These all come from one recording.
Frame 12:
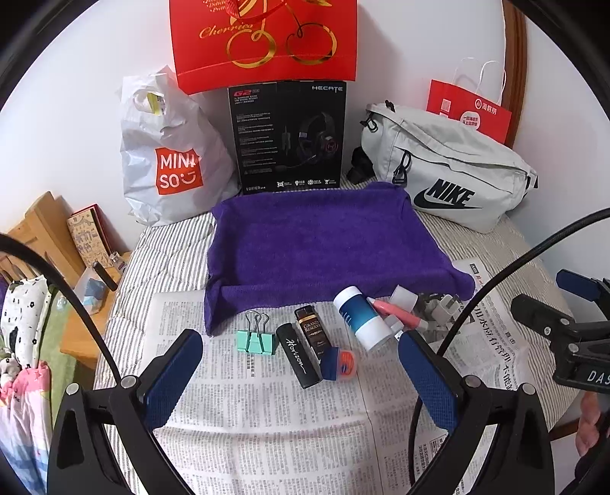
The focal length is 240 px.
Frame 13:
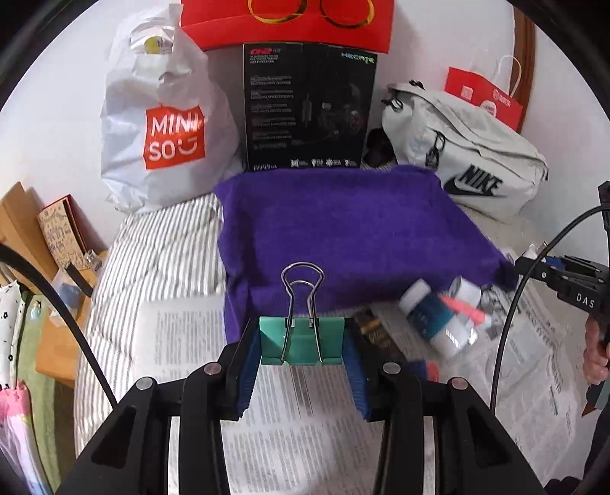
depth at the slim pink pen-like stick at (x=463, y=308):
0.202 meters
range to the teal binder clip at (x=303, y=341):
0.108 meters
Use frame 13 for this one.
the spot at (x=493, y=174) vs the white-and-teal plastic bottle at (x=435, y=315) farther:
the spot at (x=493, y=174)
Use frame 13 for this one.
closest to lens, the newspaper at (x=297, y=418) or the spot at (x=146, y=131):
the newspaper at (x=297, y=418)
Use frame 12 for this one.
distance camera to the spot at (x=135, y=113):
0.218 meters
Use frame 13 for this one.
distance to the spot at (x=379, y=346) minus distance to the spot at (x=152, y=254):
-0.074 meters
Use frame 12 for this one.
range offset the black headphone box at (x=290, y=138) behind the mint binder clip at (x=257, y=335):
0.140 meters
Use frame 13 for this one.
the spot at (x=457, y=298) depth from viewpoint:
0.209 meters
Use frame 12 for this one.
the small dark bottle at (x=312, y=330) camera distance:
0.263 meters
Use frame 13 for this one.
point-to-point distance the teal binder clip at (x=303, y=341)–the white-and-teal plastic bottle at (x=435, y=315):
0.138 meters
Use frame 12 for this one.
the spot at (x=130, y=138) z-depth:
0.270 meters
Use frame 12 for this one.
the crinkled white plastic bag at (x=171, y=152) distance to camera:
0.309 meters
